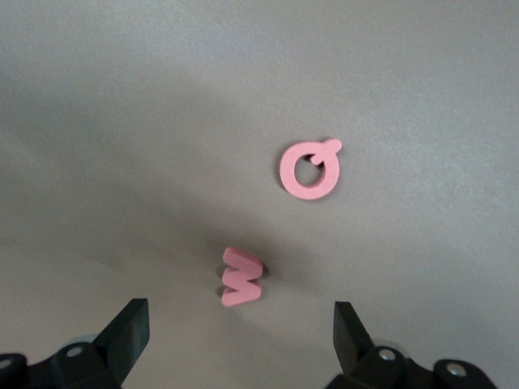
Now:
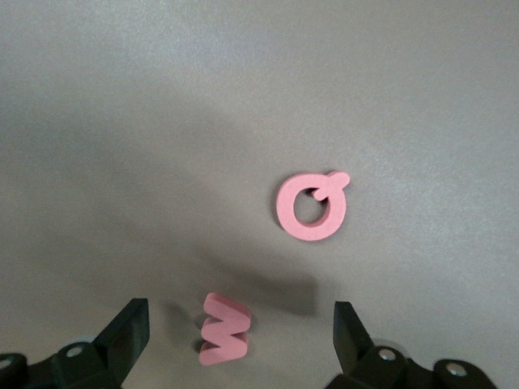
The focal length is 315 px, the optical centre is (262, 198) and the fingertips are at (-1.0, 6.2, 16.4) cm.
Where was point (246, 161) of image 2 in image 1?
[251, 134]
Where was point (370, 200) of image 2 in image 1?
[361, 162]
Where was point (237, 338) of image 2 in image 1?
[252, 283]
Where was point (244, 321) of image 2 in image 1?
[257, 269]
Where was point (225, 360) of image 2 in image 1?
[243, 301]
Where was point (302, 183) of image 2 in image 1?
[300, 150]
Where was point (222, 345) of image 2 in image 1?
[240, 289]
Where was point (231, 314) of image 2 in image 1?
[246, 264]
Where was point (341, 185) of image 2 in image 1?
[335, 150]
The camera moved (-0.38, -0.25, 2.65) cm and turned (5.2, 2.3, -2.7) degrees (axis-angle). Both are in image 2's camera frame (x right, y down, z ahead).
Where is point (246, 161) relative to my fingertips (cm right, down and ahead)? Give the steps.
In image 1: (251, 134)
Lens distortion: small
Corrected for the turn = (251, 134) rotated by (-5.2, -2.3, 2.7) degrees = (241, 162)
Disparity in x = 241 - 246 = -5 px, too small to triangulate
Depth by eye ≈ 15.2 cm
Right of the camera = (x - centre x) * depth / focal length = (246 - 262) * 15.2 / 315 = -0.8 cm
Down from the camera = (y - centre y) * depth / focal length = (161 - 198) * 15.2 / 315 = -1.8 cm
From the fingertips = (right, down, depth) - fingertips = (-0.8, -1.8, 15.2) - (-1.0, 6.2, 16.4) = (0.2, -8.0, -1.2) cm
Between the fingers? no
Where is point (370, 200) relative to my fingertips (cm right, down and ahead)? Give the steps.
In image 1: (361, 162)
Lens distortion: small
Corrected for the turn = (361, 162) rotated by (-5.2, -2.3, 2.7) degrees = (348, 195)
Disparity in x = 348 - 370 = -22 px
Pixels from centre = 348 - 262 = 86 px
Depth = (focal length * move right - pixels from centre * move ahead) / disparity = (315 * (-0.38) - 86 * 2.65) / (-22) = (-119.7 - 227.9) / (-22) = -347.6 / (-22) = 15.8 cm
Right of the camera = (x - centre x) * depth / focal length = (370 - 262) * 15.8 / 315 = 5.4 cm
Down from the camera = (y - centre y) * depth / focal length = (200 - 198) * 15.8 / 315 = 0.1 cm
From the fingertips = (right, down, depth) - fingertips = (5.4, 0.1, 15.8) - (-1.0, 6.2, 16.4) = (6.4, -6.1, -0.6) cm
Between the fingers? no
